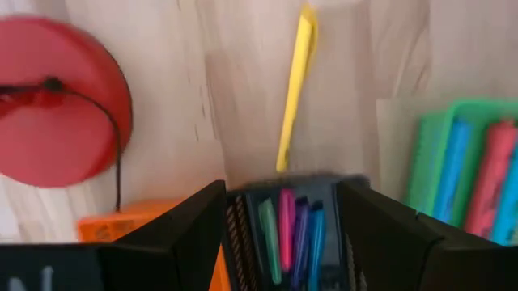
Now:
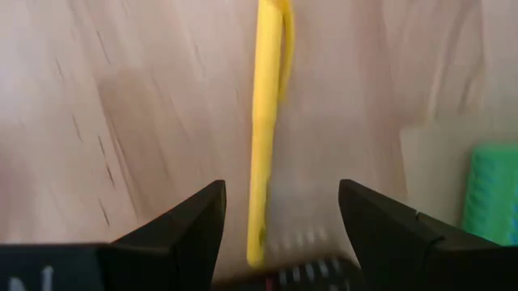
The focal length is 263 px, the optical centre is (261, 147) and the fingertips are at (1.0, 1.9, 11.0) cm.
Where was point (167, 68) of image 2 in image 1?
[243, 52]
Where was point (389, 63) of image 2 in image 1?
[372, 60]
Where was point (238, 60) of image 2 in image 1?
[284, 51]
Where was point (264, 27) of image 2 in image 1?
[301, 33]
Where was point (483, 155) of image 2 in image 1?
[427, 118]
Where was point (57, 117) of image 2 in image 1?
[180, 73]
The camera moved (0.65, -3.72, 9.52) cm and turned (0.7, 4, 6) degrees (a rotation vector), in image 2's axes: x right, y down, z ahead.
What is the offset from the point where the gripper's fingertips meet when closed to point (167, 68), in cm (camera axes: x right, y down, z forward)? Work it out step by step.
Same point in image 1: (243, 52)
Lens distortion: small
With the camera's turn undone = (243, 52) rotated by (-0.7, -4, -6) degrees = (215, 58)
Parallax in x = 215 - 167 = 48 px
Pixels from centre = 215 - 261 = -46 px
Depth = (focal length * move right - pixels from centre * move ahead) / parallax = (263 * 0.65 - (-46) * 9.52) / 48 = (170.95 - (-437.92)) / 48 = 608.87 / 48 = 12.7 cm
Right of the camera = (x - centre x) * depth / focal length = (167 - 261) * 12.7 / 263 = -4.5 cm
Down from the camera = (y - centre y) * depth / focal length = (68 - 147) * 12.7 / 263 = -3.8 cm
Offset = (right, down, depth) - fingertips = (-4.5, -3.8, 12.7) - (1.0, 1.9, 11.0) = (-5.5, -5.7, 1.7) cm
Between the fingers? no
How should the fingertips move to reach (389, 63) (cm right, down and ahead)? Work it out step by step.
Same point in image 1: (372, 60)
Lens distortion: small
With the camera's turn undone = (372, 60) rotated by (-0.7, -4, -6) degrees = (341, 56)
Parallax in x = 341 - 389 = -48 px
Pixels from centre = 341 - 261 = 80 px
Depth = (focal length * move right - pixels from centre * move ahead) / parallax = (263 * 0.65 - 80 * 9.52) / (-48) = (170.95 - 761.6) / (-48) = -590.65 / (-48) = 12.3 cm
Right of the camera = (x - centre x) * depth / focal length = (389 - 261) * 12.3 / 263 = 6.0 cm
Down from the camera = (y - centre y) * depth / focal length = (63 - 147) * 12.3 / 263 = -3.9 cm
Offset = (right, down, depth) - fingertips = (6.0, -3.9, 12.3) - (1.0, 1.9, 11.0) = (5.0, -5.8, 1.3) cm
Between the fingers? no
